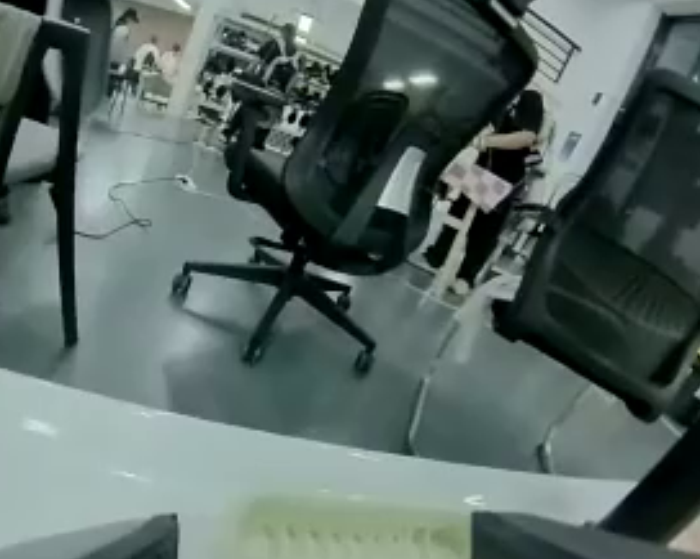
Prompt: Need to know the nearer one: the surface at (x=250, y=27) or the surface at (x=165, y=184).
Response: surface at (x=165, y=184)

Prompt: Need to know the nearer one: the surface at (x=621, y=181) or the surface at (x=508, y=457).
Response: surface at (x=621, y=181)

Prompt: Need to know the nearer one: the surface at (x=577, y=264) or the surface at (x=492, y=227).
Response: surface at (x=577, y=264)

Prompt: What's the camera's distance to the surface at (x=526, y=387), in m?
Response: 1.60

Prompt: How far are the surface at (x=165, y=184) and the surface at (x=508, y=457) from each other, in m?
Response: 2.19

